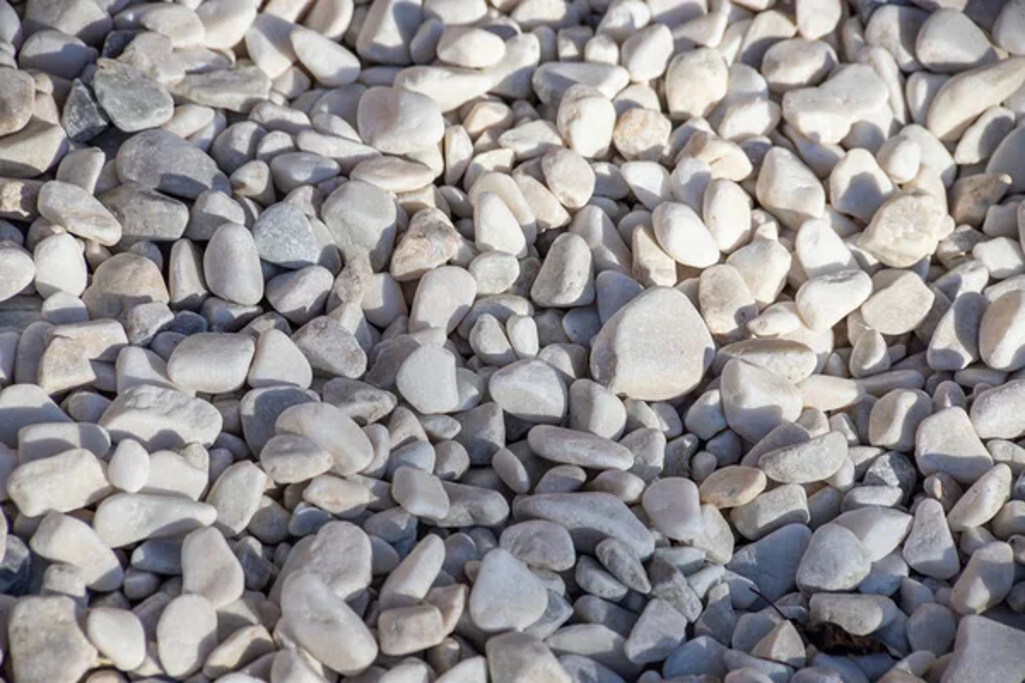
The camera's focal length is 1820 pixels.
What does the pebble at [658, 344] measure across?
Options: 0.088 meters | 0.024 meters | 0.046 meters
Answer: 0.046 meters
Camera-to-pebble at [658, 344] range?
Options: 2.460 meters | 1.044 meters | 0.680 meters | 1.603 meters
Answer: 0.680 meters
